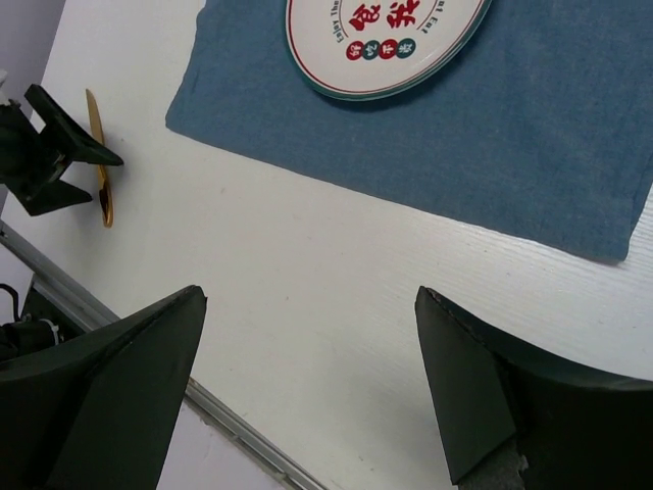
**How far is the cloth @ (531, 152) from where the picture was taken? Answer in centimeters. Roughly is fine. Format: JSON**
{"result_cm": 30}

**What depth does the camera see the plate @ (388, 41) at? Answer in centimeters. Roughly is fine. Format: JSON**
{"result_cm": 36}

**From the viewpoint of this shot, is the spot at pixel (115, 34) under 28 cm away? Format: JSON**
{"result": false}

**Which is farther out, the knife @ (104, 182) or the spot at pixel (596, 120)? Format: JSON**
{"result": "knife @ (104, 182)"}

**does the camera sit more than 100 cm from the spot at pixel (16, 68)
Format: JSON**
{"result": false}

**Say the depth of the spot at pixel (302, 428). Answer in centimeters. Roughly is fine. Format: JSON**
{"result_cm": 37}

